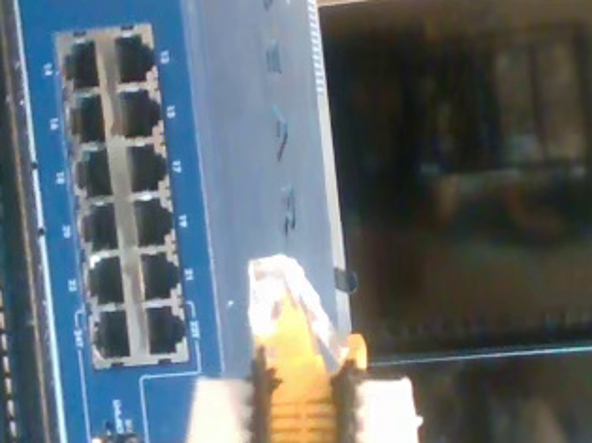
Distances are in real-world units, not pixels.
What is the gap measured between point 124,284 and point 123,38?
63 mm

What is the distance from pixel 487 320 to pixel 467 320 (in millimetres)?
16

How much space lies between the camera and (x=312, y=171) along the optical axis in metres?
0.482

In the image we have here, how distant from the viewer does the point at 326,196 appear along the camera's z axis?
519 mm

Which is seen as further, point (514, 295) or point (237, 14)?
point (514, 295)

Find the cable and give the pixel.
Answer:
[297, 432]

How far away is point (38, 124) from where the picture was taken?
295mm

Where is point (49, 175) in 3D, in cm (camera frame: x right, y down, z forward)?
(-6.4, -1.2, 29.7)

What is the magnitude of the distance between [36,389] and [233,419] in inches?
7.02

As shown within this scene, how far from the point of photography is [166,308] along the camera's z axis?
29.8 centimetres

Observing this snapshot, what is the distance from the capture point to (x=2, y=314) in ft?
0.959

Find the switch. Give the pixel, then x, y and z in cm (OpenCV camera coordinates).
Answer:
[198, 30], at (-2.6, -5.0, 29.7)

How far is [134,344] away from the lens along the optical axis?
0.984 feet

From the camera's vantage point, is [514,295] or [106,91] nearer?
[106,91]

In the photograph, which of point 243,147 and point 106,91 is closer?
point 106,91

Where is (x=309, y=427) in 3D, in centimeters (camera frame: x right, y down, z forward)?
(0.2, 2.3, 13.3)

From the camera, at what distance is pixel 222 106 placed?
1.046 ft

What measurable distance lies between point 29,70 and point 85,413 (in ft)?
0.296

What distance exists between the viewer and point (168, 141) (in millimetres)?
293
